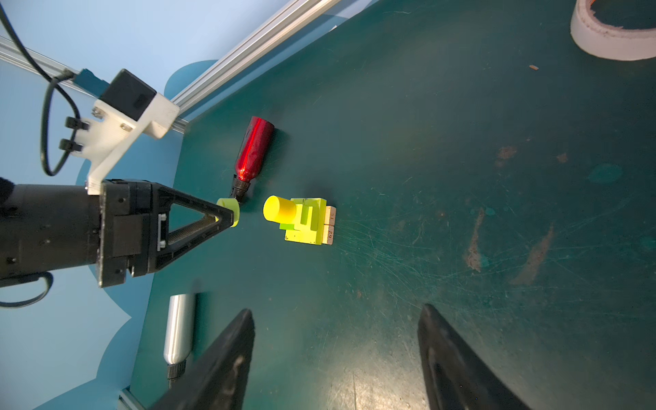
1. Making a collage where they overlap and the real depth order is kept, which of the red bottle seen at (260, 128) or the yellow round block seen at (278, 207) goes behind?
The red bottle
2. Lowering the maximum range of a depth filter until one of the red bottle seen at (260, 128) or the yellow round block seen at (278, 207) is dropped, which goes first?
The red bottle
